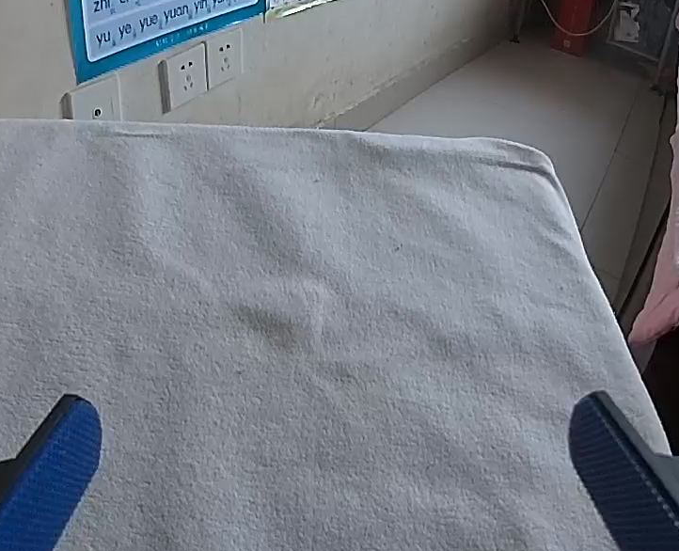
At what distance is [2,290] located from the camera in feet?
1.058

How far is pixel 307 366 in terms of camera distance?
0.310m

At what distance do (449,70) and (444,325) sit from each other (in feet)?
5.211

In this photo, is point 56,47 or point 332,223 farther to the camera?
point 56,47

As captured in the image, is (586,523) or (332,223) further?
(332,223)

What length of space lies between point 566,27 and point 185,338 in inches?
87.60

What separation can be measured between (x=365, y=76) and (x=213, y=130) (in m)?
0.921

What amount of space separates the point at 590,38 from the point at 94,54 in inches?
79.70

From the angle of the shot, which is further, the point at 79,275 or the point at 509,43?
the point at 509,43

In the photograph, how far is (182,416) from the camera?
0.910ft

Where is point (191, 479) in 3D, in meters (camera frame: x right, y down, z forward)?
(-0.068, 0.095, 0.251)

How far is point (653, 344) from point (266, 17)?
80.5cm

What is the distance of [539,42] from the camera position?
2134mm

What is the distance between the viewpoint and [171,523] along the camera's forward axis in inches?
9.19

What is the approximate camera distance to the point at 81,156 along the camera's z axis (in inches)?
17.43

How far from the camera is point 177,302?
33.5 centimetres

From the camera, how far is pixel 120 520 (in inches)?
9.10

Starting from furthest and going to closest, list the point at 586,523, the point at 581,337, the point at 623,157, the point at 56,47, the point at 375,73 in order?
the point at 623,157, the point at 375,73, the point at 56,47, the point at 581,337, the point at 586,523

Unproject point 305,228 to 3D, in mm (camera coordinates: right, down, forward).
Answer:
(-23, -32, 394)

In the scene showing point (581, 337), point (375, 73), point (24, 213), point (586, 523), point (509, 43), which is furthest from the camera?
point (509, 43)

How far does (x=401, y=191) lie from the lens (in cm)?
44.0

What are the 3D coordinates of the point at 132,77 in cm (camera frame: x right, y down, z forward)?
(-29.2, -27.5, 74.5)

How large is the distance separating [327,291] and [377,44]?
1.103 meters
